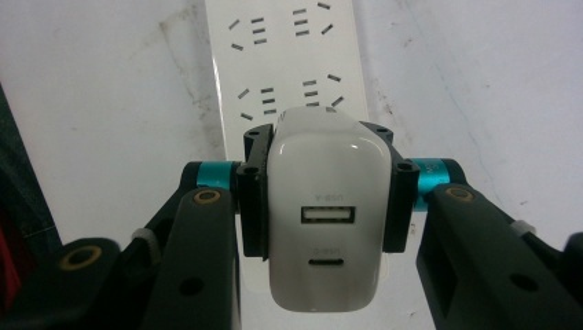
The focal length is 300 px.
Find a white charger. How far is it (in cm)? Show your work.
Location: (329, 160)
Opposite edges: (270, 209), (385, 209)
Size in the image = 385 - 270 = 115 px
Real size ≈ 3.2 cm
Depth = focal length * real size / size in the image = 300 * 3.2 / 115 = 8.3 cm
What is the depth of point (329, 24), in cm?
17.0
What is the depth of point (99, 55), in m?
0.223
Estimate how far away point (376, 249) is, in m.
0.087
